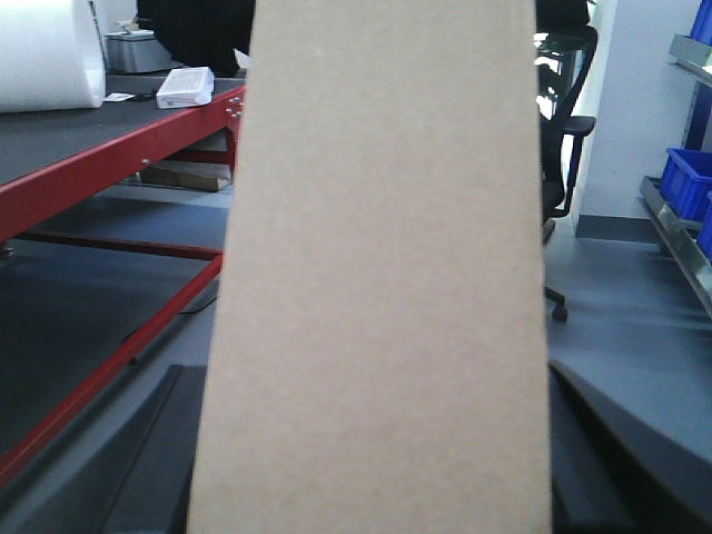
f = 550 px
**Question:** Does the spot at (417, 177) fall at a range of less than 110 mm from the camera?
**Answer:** yes

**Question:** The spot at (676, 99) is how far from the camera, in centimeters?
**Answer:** The camera is 216.8 cm from the spot at (676, 99).

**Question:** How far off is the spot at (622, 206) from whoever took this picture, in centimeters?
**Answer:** Roughly 241.4 cm from the viewpoint.

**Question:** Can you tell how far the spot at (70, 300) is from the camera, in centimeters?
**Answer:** 218.4 cm, roughly.

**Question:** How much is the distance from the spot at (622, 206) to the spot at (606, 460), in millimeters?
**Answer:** About 2600 mm.

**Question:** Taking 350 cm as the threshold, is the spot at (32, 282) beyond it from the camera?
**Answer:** no

